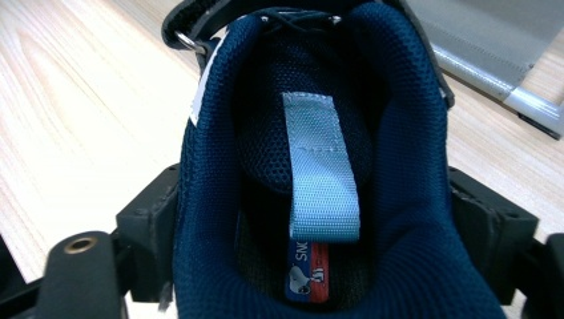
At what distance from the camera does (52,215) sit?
0.498 ft

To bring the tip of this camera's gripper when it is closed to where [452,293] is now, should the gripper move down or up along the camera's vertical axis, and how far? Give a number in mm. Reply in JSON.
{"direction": "down", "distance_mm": 17}

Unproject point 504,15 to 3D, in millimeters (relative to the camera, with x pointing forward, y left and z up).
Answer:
(201, -157, 101)

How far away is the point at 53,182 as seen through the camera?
6.31 inches

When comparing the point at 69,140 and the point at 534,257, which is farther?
the point at 69,140

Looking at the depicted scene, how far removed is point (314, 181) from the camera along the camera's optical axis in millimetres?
74

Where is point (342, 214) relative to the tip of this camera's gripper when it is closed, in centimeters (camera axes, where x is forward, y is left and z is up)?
(-4.1, -0.6, -0.7)

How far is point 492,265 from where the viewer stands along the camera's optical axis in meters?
0.065

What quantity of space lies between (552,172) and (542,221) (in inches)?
1.21

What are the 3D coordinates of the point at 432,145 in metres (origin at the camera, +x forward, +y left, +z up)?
(0.069, -0.036, 0.003)

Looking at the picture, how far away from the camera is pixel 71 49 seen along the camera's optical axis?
0.680ft

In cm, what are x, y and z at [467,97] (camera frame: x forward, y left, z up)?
(17.6, -11.4, 3.8)

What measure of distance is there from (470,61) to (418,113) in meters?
0.147

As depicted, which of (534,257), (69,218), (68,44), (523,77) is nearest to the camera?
(534,257)

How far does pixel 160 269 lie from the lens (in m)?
0.067

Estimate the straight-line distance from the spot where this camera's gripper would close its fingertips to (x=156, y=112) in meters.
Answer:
0.115

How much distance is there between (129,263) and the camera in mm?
64

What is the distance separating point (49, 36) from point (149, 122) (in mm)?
122

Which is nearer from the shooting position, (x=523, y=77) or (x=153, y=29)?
(x=523, y=77)

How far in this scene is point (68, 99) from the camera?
0.612ft

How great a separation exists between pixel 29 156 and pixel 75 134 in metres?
0.027

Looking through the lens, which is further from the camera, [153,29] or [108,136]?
[153,29]

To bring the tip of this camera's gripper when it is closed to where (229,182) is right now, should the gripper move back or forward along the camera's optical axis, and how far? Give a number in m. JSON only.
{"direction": "back", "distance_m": 0.039}

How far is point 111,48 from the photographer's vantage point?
0.677 feet

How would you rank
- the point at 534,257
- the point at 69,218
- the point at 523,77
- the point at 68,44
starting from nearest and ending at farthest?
the point at 534,257 < the point at 69,218 < the point at 523,77 < the point at 68,44

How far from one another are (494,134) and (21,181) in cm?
26.9

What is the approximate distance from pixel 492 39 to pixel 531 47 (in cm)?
2.3
